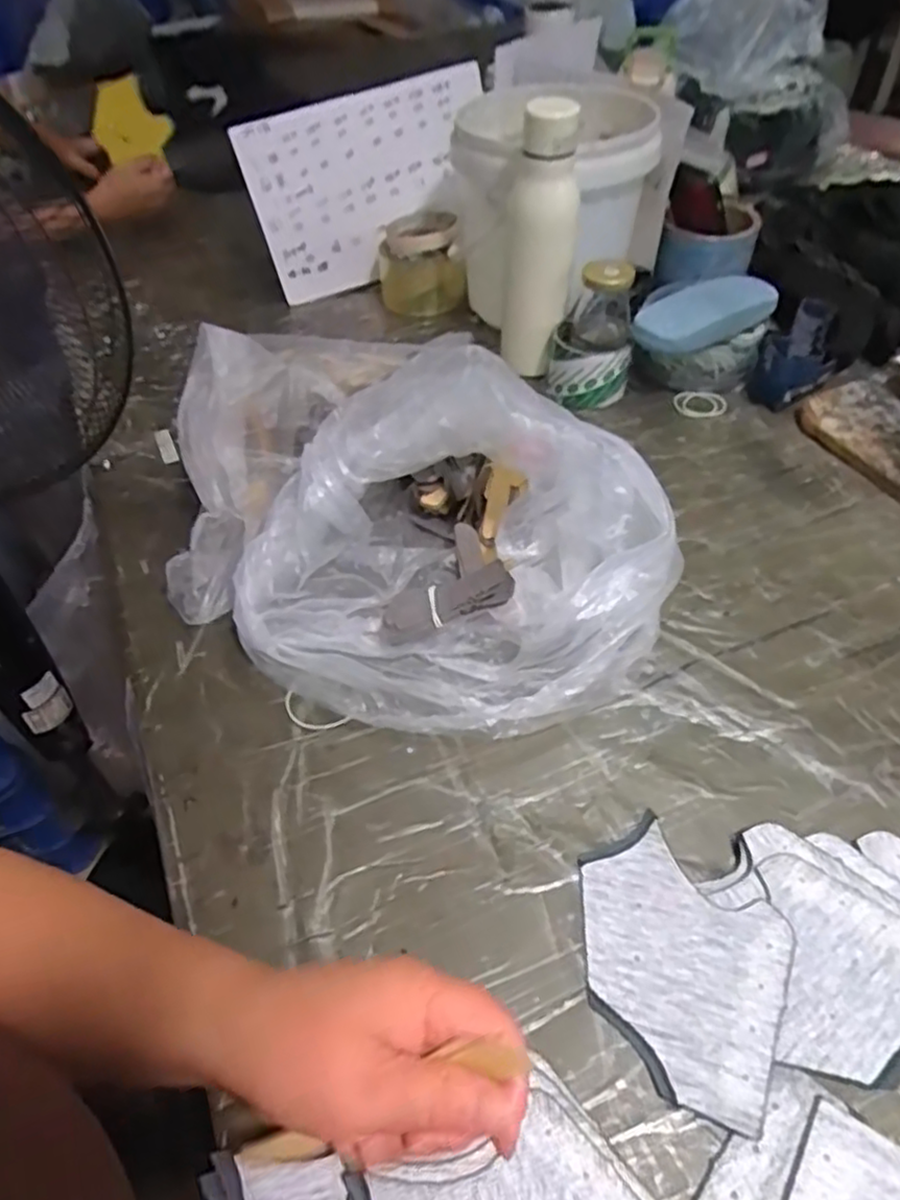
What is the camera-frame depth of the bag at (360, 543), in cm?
52.9
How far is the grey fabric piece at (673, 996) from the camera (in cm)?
37.9
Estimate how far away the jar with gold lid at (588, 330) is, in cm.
71.0
